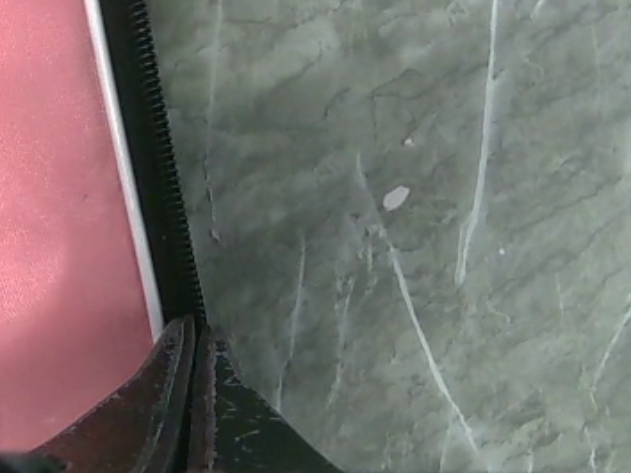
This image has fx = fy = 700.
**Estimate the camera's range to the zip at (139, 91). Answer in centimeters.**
~16 cm

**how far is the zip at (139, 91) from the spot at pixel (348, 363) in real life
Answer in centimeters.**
~9 cm

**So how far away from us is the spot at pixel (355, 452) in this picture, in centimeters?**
~20 cm

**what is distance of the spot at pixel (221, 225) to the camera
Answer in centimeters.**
~18 cm

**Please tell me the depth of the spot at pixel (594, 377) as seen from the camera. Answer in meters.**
~0.23 m

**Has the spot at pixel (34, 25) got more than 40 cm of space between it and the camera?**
No

